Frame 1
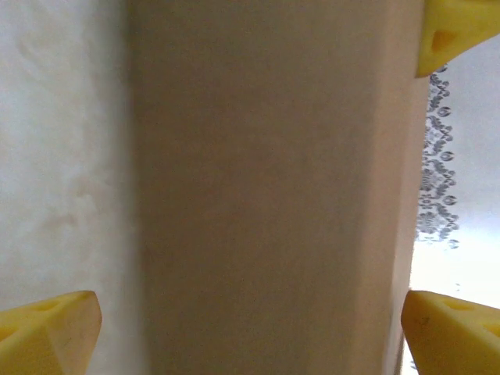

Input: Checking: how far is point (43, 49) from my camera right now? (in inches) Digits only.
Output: 7.1
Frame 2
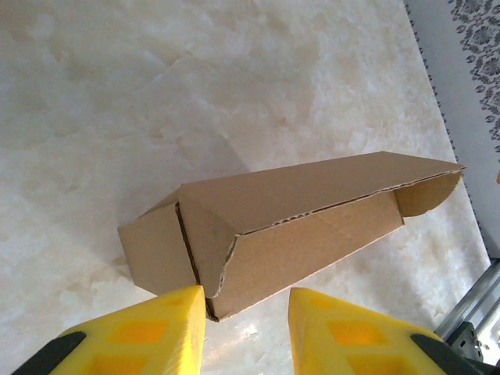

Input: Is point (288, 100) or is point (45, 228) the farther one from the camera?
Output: point (288, 100)
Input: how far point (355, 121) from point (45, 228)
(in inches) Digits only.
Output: 15.4
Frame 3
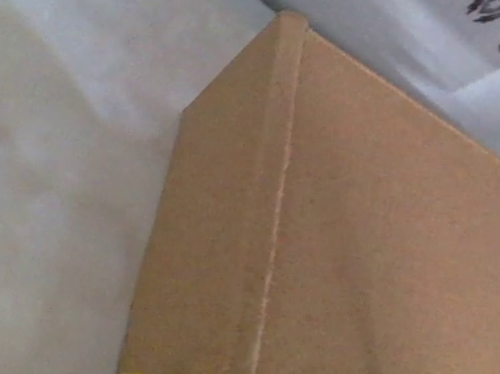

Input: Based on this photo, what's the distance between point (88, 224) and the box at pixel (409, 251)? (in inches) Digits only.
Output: 2.9
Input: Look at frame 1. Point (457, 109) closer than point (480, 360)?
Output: no
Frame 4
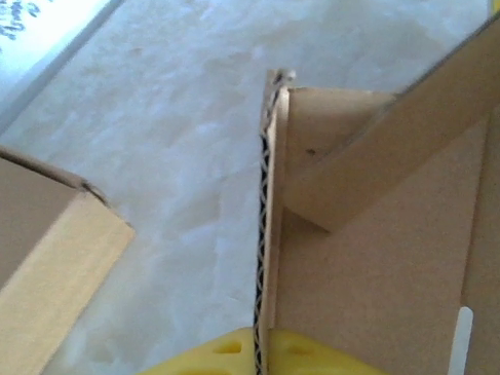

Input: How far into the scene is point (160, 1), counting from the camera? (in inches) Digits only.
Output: 16.7
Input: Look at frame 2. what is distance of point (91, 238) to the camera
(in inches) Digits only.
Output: 9.6
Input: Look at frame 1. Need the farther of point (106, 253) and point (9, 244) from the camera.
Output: point (106, 253)
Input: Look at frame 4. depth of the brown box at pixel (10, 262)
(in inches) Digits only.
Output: 7.9
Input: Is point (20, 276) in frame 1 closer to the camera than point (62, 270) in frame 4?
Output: yes
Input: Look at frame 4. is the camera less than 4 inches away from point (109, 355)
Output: no
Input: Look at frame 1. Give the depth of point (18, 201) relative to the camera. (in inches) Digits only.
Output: 6.4
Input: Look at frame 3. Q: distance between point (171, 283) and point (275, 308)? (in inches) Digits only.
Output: 1.1
